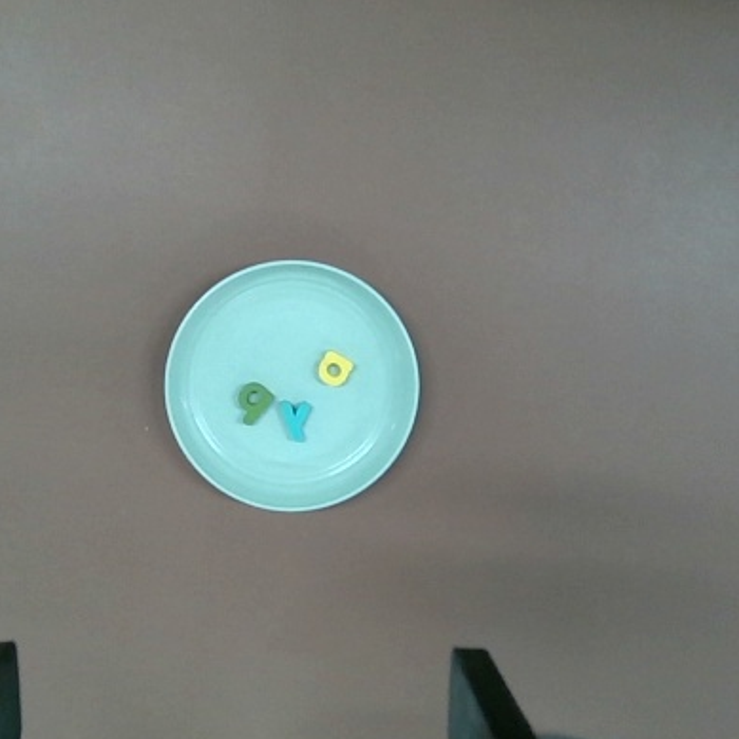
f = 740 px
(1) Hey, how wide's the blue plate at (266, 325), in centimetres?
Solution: 19.8
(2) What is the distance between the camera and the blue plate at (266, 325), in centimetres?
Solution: 58.4
